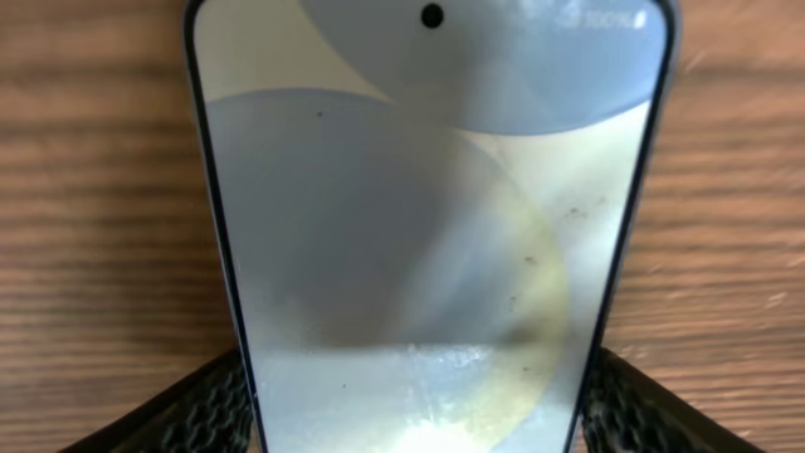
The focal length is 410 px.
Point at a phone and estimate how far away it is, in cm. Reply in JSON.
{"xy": [425, 127], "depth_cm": 6.6}
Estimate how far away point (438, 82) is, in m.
0.06
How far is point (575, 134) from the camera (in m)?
0.07
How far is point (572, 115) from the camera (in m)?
0.07
